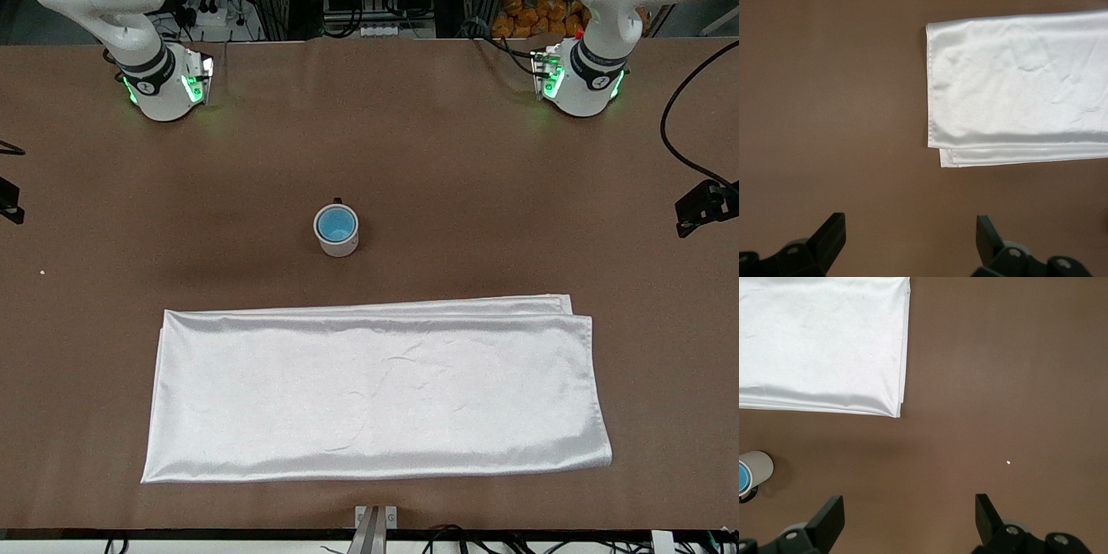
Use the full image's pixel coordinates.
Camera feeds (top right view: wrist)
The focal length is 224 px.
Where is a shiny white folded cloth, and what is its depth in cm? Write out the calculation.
Position in the image: (1016, 81)
Endpoints: (1014, 16), (1022, 162)
Span in pixels = √((1022 − 1014)² + (162 − 16)²) = 146 px
Physical span ≈ 35.8 cm
Distance from the camera = focal length × physical span ÷ span in pixels = 224 × 35.8 ÷ 146 = 54.9 cm
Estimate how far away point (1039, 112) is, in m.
0.558
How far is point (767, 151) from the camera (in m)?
0.592
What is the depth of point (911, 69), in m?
0.563
